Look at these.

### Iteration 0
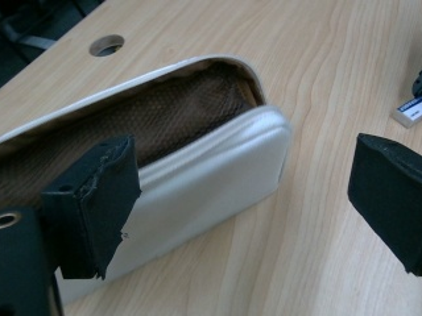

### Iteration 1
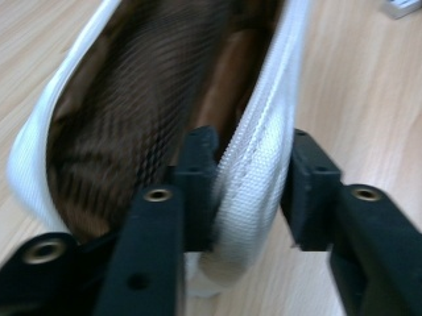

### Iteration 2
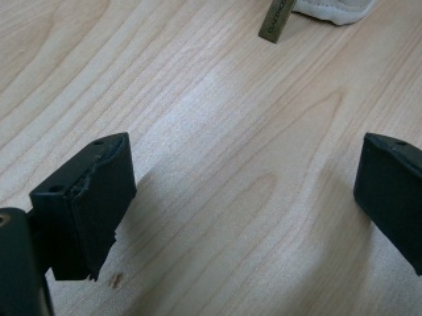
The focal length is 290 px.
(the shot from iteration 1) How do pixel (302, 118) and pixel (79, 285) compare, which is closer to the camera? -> Going with pixel (79, 285).
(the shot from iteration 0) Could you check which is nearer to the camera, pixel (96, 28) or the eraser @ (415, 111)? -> The eraser @ (415, 111) is in front.
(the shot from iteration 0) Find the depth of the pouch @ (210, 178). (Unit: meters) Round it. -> Maybe 0.17 metres.
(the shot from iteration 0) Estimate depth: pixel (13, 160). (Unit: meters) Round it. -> Roughly 0.16 metres.
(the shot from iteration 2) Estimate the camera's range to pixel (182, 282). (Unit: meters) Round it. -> Maybe 0.09 metres.
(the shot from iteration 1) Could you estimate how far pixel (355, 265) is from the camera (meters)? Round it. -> Its depth is about 0.07 metres.
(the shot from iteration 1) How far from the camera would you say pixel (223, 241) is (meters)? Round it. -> It's roughly 0.09 metres from the lens.
